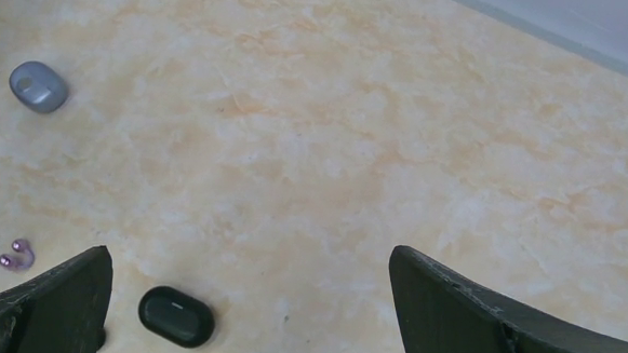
Relative to the jaws, the side-to-side position of the pale purple earbud at pixel <12, 262> is 0.223 metres left.
Projected onto the approach axis, the distance from the fingertips to the pale purple earbud at pixel <12, 262> comes to 0.144 metres.
